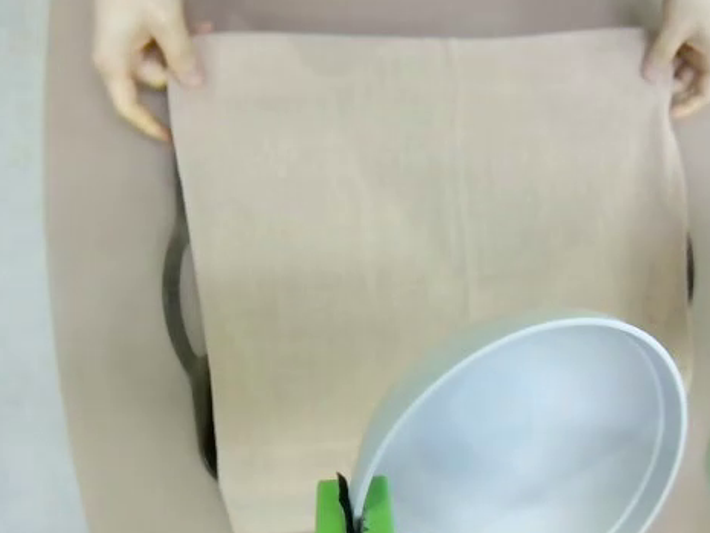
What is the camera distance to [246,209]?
0.405 m

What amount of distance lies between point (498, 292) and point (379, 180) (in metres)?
0.134

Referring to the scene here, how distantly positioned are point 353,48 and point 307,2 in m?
0.054

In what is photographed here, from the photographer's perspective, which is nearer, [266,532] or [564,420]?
[564,420]

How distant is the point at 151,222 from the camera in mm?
393

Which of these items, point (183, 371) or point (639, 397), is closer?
point (639, 397)

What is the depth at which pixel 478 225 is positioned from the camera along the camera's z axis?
1.455 feet

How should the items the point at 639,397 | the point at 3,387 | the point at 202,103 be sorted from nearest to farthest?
the point at 639,397
the point at 202,103
the point at 3,387

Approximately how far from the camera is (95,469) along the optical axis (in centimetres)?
38.3

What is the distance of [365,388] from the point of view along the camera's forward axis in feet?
1.383

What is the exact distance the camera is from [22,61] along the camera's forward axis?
2.853ft

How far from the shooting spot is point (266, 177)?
0.408 metres

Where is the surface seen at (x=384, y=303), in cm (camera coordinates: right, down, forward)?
(2.2, 2.8, 42.5)

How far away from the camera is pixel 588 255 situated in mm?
470

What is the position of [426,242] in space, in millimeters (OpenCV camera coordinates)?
(57, -20, 433)

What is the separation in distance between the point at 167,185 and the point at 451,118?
0.757 feet

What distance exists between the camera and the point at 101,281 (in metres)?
0.385

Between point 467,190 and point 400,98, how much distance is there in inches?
3.59

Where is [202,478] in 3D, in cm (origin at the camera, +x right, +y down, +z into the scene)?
(-12.0, 16.7, 40.2)

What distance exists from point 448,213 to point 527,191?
0.077 m

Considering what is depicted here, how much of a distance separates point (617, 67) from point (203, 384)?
0.475 metres

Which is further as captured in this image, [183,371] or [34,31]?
[34,31]

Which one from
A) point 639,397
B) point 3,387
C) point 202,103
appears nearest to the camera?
point 639,397
